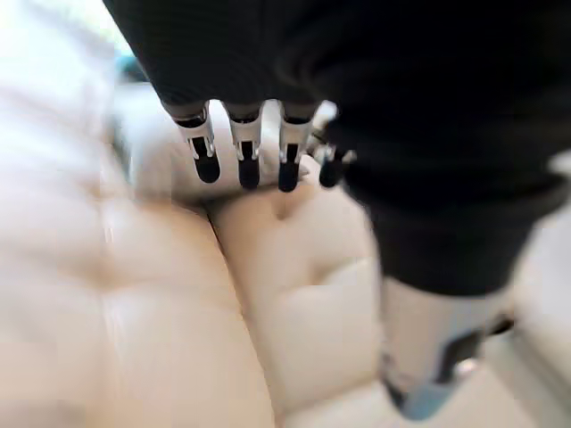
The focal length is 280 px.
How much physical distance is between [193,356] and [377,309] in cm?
34.6

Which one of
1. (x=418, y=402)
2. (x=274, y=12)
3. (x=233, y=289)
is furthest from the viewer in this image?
(x=233, y=289)

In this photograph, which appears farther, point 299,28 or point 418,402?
point 418,402

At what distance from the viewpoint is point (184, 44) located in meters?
0.07

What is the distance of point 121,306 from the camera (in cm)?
36.4

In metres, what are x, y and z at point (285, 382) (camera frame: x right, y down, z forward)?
(-0.010, 0.270, 0.495)

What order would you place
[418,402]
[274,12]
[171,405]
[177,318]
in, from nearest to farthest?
[274,12] < [418,402] < [171,405] < [177,318]

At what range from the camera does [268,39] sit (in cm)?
6.2

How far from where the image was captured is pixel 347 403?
463mm

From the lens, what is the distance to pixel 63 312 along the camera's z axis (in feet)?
0.99

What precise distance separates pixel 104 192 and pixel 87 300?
0.23 meters

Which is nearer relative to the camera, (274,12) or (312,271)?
(274,12)

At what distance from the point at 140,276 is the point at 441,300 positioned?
17.51 inches

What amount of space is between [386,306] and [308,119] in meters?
0.08

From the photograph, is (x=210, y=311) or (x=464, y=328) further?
(x=210, y=311)

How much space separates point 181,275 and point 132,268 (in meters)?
0.08

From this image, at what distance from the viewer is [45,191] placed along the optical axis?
0.40 metres

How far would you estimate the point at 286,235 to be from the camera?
660 mm

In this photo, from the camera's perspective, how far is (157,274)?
0.45 m

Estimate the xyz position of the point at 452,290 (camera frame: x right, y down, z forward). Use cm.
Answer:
(3.5, 1.3, 6.0)

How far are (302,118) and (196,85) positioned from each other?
0.05 metres

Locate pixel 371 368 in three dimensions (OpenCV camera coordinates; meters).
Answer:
(0.141, 0.243, 0.490)

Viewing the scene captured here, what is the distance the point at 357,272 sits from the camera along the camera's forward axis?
1.980 ft
